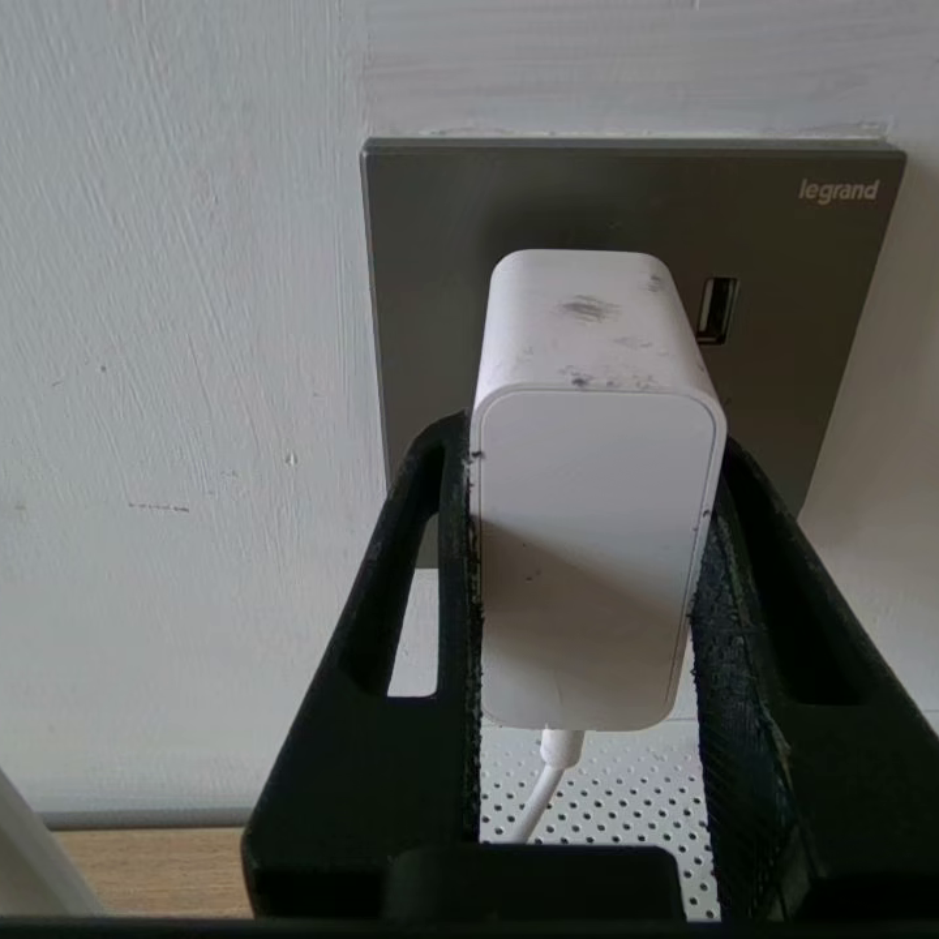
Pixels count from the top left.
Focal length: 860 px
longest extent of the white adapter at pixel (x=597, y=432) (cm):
6.7
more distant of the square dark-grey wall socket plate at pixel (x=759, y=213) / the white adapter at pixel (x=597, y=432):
square dark-grey wall socket plate
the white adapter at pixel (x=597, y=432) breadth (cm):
2.7
